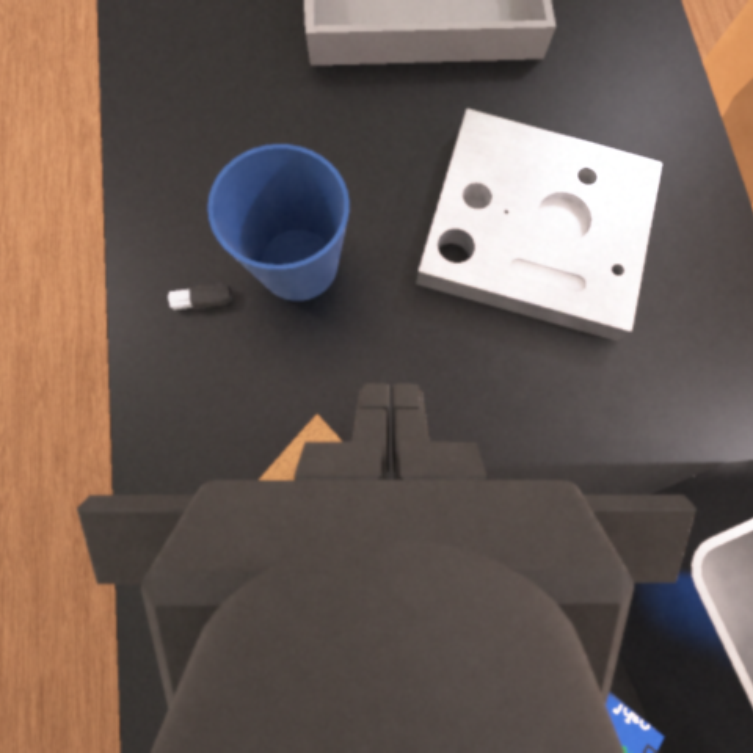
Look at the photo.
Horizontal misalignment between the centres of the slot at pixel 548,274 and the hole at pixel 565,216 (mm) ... 53
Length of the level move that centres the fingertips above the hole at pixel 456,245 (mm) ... 169
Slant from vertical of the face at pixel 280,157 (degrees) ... 10
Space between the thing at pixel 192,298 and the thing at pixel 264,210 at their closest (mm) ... 23
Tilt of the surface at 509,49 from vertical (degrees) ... 0
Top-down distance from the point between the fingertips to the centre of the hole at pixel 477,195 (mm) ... 216
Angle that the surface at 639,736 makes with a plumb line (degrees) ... 90
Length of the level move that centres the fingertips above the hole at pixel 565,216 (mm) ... 235
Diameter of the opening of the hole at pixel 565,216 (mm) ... 44
